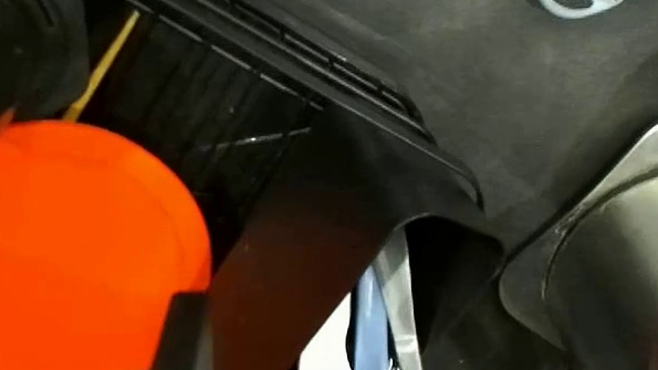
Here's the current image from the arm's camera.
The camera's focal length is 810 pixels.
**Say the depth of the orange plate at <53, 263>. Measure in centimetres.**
39.8 cm

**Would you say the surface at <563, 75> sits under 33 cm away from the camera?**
no

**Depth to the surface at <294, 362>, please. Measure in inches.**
12.4 in

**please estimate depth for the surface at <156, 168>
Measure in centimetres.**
39.0 cm

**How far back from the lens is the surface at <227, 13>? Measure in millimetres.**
337 mm

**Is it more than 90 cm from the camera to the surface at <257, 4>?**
no

